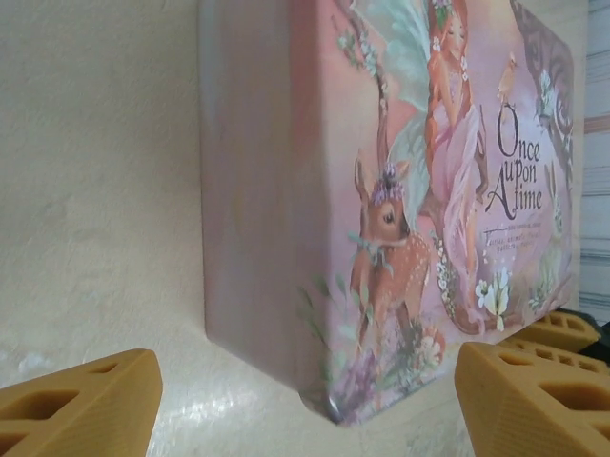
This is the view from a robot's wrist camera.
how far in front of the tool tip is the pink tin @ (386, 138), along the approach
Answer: Around 5.5 cm to go.
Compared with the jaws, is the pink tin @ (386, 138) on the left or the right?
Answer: For the pink tin @ (386, 138), it's right.
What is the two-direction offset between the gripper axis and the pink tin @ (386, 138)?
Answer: It's 2.7 cm to the right and 4.4 cm up in the gripper's frame.
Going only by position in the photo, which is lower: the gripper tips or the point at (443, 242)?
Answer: In the photo, the gripper tips appear lower than the point at (443, 242).
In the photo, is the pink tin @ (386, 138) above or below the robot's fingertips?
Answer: The pink tin @ (386, 138) appears above the robot's fingertips in the photo.
